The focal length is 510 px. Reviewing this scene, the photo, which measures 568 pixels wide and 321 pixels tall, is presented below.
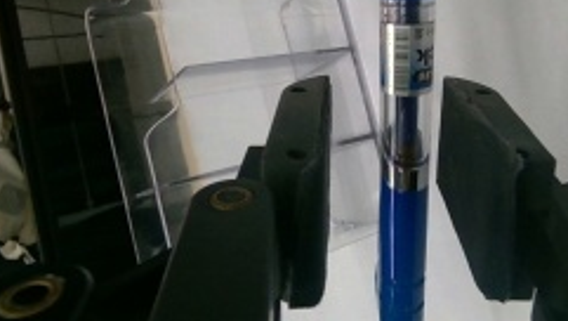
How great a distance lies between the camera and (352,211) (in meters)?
0.253

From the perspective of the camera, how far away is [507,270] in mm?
78

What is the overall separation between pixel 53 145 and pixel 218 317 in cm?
160.2

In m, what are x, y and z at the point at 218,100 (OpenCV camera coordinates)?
(-0.025, -0.023, 0.200)

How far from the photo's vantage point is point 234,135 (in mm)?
201

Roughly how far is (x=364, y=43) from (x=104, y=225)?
1.487m

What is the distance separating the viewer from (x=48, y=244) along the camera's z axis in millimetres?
1042

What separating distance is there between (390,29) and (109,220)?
1.596 metres

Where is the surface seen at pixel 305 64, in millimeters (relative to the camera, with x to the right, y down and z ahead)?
(10, -42, 221)

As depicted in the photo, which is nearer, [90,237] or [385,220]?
[385,220]

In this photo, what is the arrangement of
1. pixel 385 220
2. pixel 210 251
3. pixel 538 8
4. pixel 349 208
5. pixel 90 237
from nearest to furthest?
pixel 210 251, pixel 385 220, pixel 538 8, pixel 349 208, pixel 90 237

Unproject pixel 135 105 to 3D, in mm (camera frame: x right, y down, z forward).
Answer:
(-66, -25, 239)

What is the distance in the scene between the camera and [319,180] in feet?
0.271

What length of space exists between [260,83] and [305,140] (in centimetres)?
12.5

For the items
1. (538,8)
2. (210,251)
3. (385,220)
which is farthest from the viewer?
(538,8)

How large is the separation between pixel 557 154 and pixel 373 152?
0.309ft

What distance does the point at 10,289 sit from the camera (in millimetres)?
68

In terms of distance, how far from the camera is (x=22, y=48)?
1029 mm

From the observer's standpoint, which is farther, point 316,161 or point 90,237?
point 90,237

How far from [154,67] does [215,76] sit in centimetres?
5.2

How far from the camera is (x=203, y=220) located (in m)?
0.071

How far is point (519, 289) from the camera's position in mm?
79
